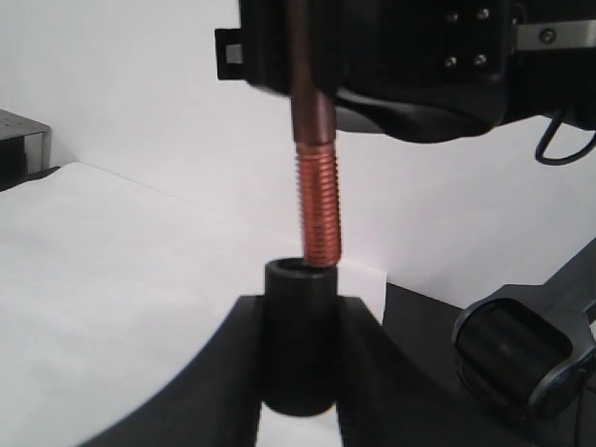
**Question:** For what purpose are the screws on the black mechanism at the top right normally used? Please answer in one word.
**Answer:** Fastening

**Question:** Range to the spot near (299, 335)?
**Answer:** around 11 centimeters

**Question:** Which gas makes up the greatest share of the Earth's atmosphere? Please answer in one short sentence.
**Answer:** Nitrogen makes up the greatest share of the Earth's atmosphere.

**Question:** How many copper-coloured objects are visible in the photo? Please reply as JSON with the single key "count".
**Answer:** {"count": 1}

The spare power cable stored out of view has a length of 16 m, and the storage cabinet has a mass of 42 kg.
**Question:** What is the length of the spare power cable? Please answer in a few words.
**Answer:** It is 16 m.

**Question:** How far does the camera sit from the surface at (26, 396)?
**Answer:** around 44 centimeters

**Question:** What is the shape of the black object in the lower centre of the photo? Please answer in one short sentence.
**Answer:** The object is roughly cylindrical.

